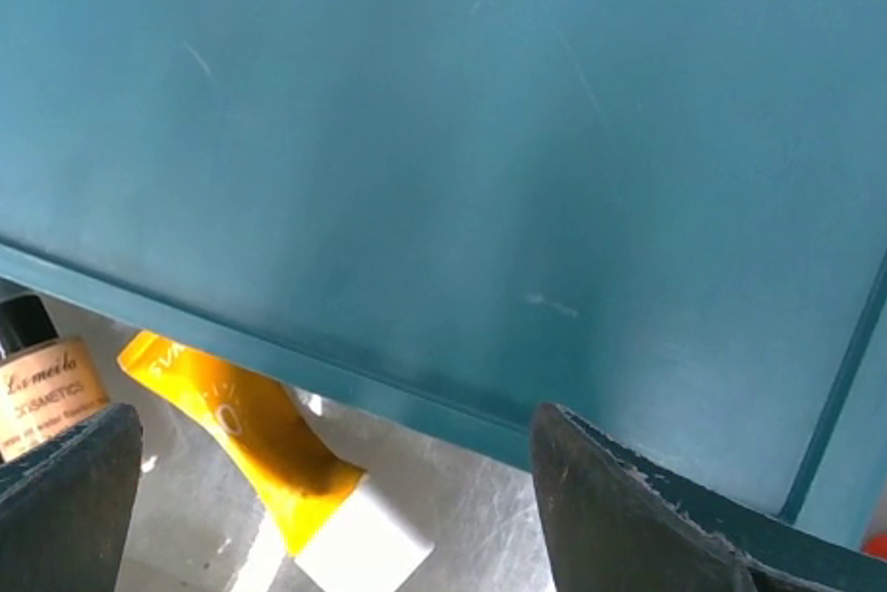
If the orange-white tube at pixel x=257, y=438 and the tan bottle at pixel x=41, y=397 traded places, would the orange-white tube at pixel x=257, y=438 end up to the left or right of the tan bottle at pixel x=41, y=397?
=> left
Shove the tan bottle at pixel x=41, y=397 away from the orange-white tube at pixel x=257, y=438: does it go left or right in this picture?
=> left
